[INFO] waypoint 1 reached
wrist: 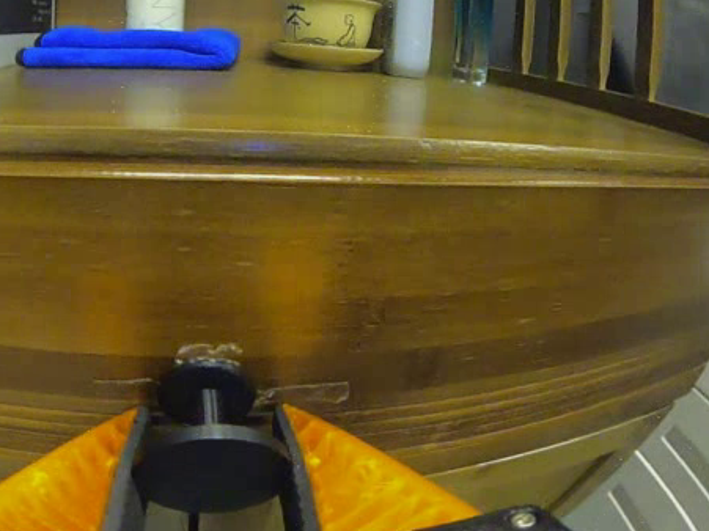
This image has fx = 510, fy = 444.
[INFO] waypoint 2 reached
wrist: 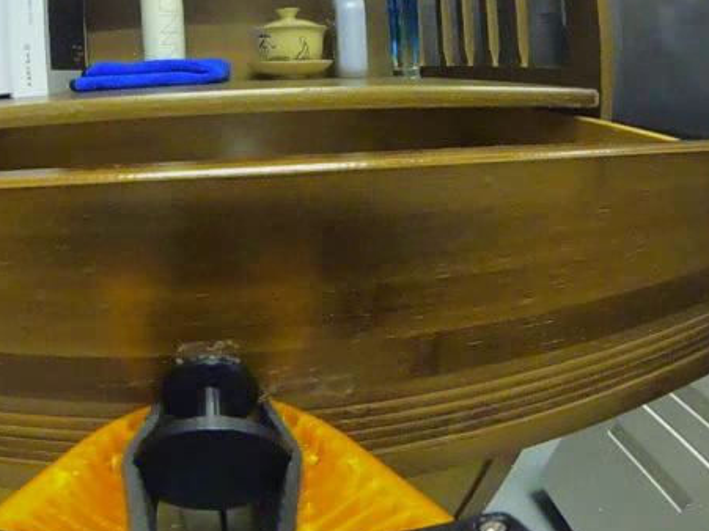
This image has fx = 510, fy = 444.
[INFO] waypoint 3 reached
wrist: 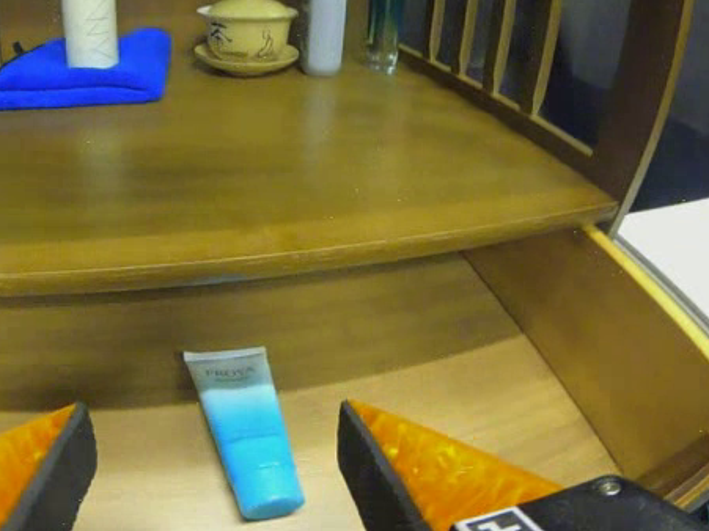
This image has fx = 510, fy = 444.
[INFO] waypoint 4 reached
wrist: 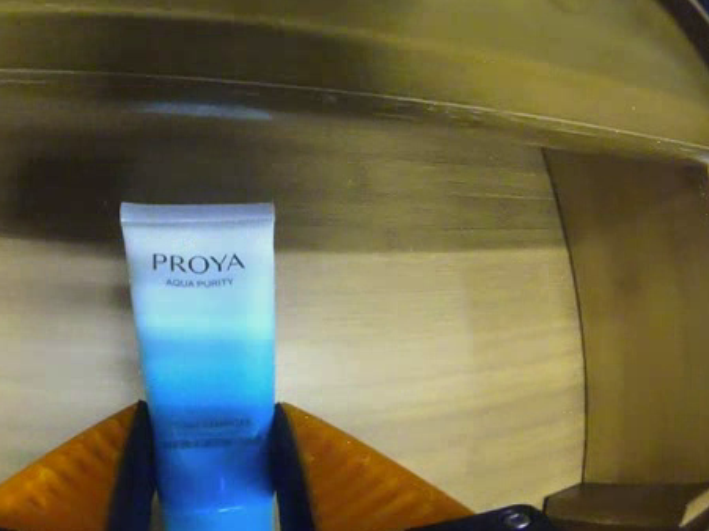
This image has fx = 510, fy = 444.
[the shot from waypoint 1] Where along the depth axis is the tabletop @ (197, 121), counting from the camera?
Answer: Approx. 125 mm
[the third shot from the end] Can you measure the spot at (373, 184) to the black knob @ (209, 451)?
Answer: Approx. 85 mm
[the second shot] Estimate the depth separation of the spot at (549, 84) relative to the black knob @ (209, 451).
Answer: Approx. 251 mm
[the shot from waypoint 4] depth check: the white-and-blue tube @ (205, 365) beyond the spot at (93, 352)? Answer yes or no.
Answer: No
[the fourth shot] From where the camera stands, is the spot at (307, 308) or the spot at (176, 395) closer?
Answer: The spot at (176, 395)
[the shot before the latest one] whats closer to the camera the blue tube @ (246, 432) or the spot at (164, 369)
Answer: The blue tube @ (246, 432)
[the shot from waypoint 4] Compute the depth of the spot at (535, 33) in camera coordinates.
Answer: Approx. 137 mm
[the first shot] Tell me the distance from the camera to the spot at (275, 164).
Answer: Approx. 122 mm
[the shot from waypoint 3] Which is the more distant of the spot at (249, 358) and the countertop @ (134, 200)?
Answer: The spot at (249, 358)
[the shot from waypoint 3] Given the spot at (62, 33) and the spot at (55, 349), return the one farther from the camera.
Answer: The spot at (62, 33)
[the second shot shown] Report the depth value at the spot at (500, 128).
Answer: Approx. 344 mm
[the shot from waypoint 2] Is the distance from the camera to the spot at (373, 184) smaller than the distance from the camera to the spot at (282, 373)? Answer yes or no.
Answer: Yes
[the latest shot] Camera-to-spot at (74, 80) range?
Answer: Approx. 80 mm
